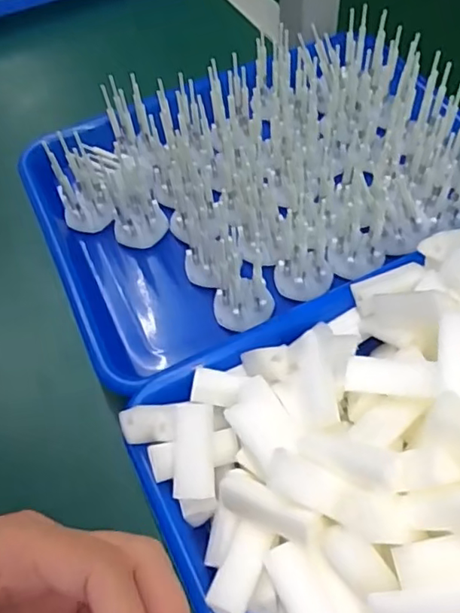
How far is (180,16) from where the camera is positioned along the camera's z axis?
61.6cm

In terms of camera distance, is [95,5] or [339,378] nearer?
[339,378]

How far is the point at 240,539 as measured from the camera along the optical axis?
0.262 m

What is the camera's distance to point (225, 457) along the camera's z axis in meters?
0.296

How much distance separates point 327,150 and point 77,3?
383 millimetres

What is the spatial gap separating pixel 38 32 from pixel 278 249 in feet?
1.448

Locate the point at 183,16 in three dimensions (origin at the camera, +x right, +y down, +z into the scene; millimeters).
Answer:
(-52, -326, 618)

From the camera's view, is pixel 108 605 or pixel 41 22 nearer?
pixel 108 605

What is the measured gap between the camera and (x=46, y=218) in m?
0.426

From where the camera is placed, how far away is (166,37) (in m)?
0.626

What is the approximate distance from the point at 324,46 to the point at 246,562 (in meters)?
0.376

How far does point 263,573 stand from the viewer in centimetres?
25.4

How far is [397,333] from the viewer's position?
30.8 centimetres

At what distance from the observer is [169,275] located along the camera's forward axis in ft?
1.327

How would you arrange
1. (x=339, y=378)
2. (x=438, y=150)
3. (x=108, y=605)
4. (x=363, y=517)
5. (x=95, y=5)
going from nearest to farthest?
(x=108, y=605)
(x=363, y=517)
(x=339, y=378)
(x=438, y=150)
(x=95, y=5)

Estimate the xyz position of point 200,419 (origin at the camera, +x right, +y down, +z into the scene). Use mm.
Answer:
(-15, 58, 289)

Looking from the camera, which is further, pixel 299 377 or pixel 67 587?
pixel 299 377

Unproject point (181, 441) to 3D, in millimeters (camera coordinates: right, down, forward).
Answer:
(-25, 69, 289)

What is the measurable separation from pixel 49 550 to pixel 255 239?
249 millimetres

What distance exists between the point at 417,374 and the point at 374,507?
2.61 inches

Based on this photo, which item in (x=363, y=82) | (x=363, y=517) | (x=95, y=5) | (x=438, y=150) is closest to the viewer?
(x=363, y=517)

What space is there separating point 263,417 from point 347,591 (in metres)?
0.085

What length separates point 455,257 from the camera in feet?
1.020
